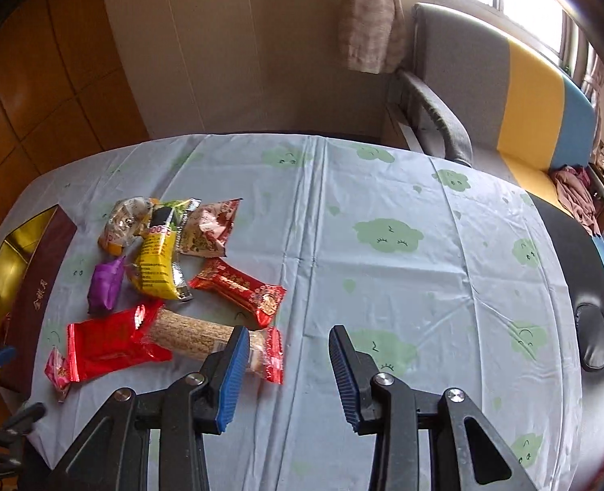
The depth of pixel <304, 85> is 39.8 inches.
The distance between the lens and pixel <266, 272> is 8.5 inches.
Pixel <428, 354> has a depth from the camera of 6.6 inches.
